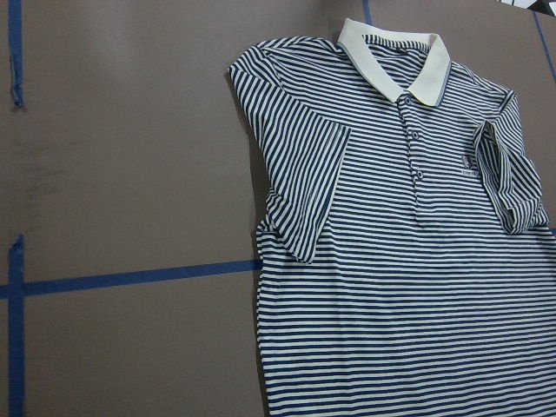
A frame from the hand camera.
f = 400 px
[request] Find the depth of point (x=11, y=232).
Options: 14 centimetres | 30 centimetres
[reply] 30 centimetres
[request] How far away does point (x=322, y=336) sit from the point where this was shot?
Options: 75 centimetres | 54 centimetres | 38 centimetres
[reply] 38 centimetres
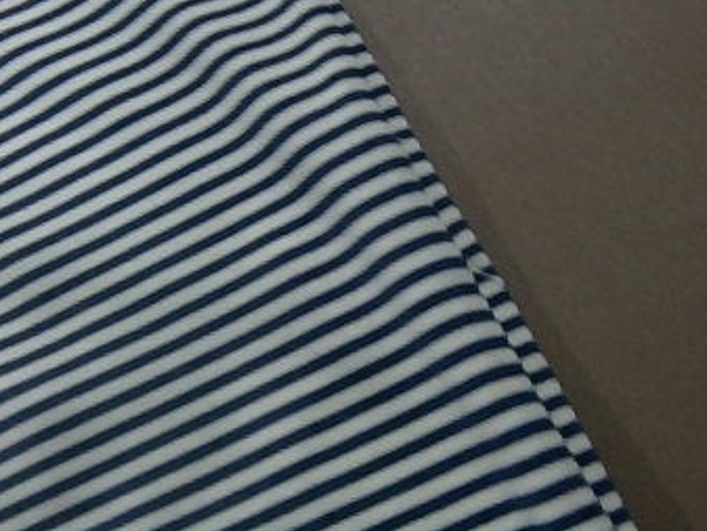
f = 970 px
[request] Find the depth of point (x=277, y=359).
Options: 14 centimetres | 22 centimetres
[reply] 22 centimetres
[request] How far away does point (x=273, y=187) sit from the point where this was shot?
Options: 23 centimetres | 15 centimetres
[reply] 23 centimetres
